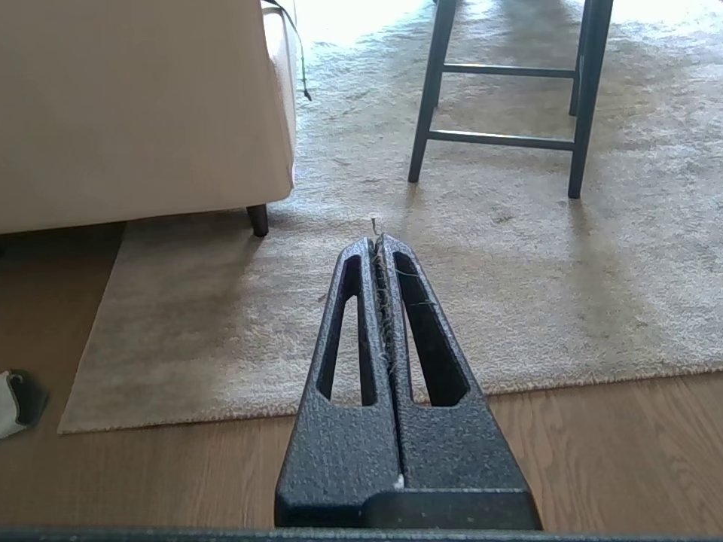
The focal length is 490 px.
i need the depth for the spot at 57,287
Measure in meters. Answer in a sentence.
The camera is 1.034 meters from the spot at 57,287.
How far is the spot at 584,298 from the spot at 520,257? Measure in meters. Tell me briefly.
Somewhere around 0.148 meters.
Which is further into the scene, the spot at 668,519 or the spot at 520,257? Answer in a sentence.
My answer is the spot at 520,257.
